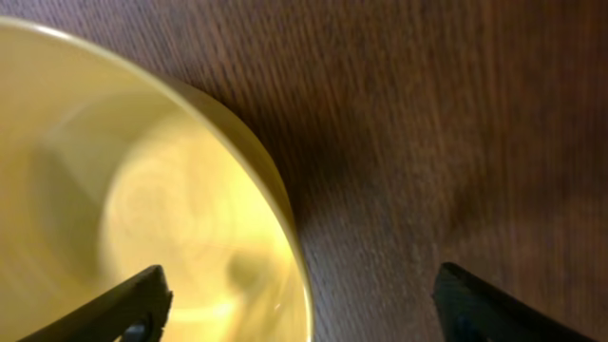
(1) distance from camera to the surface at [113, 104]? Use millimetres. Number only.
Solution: 96
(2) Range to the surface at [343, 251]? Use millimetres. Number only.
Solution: 112
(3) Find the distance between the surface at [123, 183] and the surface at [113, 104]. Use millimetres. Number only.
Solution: 30
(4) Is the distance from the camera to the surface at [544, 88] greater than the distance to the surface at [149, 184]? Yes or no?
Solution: No.
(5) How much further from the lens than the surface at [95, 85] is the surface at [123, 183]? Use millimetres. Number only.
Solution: 21
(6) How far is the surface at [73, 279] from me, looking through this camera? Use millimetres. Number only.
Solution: 115
